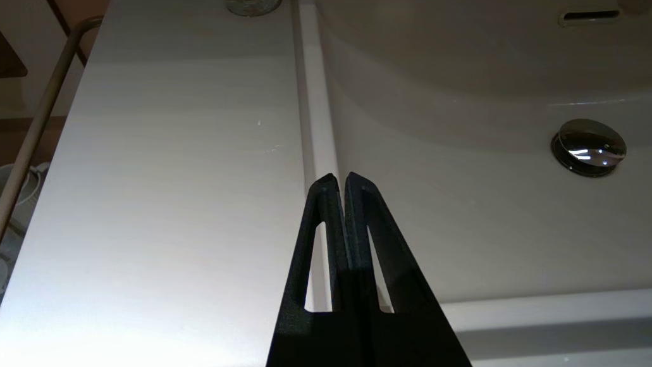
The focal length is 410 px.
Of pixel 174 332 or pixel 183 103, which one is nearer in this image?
pixel 174 332

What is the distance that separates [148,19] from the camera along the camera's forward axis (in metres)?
0.517

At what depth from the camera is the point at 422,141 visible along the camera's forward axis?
18.46 inches

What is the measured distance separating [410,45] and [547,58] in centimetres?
16.6

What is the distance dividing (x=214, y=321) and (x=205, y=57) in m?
0.314

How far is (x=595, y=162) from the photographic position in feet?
1.498

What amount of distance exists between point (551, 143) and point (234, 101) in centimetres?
36.2

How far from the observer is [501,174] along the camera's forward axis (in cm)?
45.5

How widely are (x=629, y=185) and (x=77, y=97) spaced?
589 mm

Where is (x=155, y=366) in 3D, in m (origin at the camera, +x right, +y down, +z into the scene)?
(-0.117, 0.126, 0.268)

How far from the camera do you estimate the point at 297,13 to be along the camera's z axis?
1.443ft

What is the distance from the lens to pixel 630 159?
46.8cm

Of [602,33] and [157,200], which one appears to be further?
[602,33]

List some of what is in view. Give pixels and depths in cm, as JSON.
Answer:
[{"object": "drain plug", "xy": [589, 147], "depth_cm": 46.4}, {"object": "counter", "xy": [164, 195], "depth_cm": 35.7}]

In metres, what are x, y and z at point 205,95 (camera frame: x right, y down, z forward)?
(-0.130, -0.094, 0.437)

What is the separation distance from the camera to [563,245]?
0.397 meters

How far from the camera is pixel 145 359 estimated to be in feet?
0.889

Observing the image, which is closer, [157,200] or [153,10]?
[157,200]
